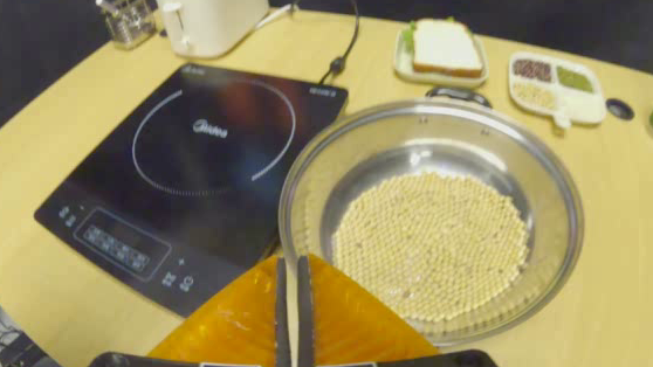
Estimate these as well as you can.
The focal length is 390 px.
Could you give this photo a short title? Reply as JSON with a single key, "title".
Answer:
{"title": "Cooktop and Metal Pan on a Table"}
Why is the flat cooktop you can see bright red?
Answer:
The cooktop isn't red; it's black.
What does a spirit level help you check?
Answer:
Whether a surface is level
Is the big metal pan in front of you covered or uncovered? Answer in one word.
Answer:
Uncovered
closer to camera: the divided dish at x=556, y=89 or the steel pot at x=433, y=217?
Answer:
The nearer one is the steel pot.
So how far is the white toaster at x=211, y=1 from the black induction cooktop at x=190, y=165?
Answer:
The distance is about 34.4cm.
